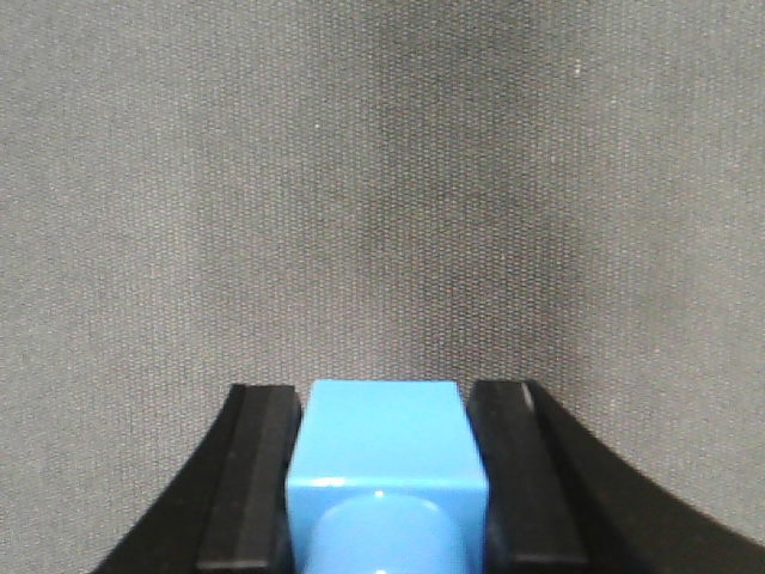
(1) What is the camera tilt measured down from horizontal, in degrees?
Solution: 82°.
